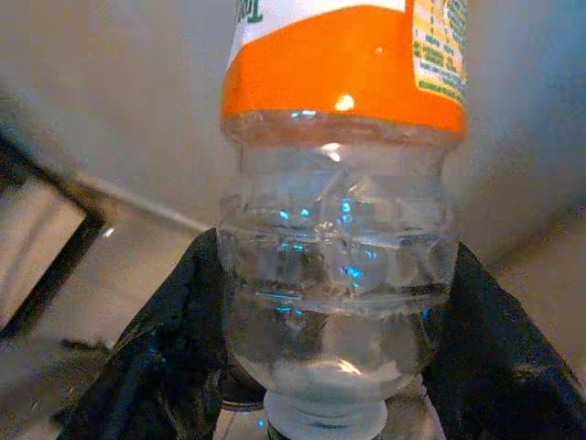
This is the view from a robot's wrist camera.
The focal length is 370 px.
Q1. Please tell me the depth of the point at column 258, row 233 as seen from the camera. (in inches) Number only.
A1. 3

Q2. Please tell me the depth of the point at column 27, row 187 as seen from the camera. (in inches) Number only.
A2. 33

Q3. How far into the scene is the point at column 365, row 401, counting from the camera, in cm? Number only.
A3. 8

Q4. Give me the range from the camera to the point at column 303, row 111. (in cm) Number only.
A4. 6

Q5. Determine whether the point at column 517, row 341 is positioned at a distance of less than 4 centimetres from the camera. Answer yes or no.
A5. no

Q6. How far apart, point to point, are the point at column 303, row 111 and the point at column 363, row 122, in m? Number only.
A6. 0.01

